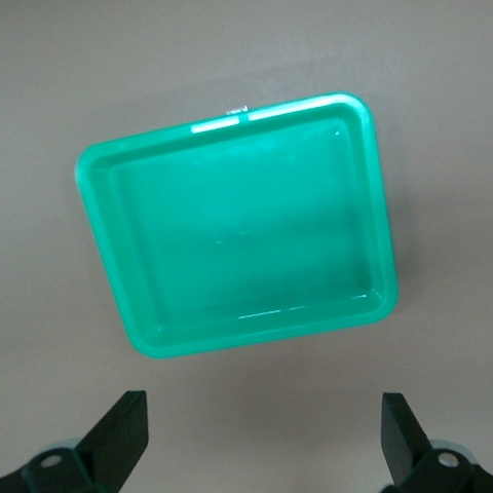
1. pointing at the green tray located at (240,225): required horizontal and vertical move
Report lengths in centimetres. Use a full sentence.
Move 5.1 centimetres left and 6.5 centimetres up to align with the green tray.
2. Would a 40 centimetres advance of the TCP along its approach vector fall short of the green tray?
nope
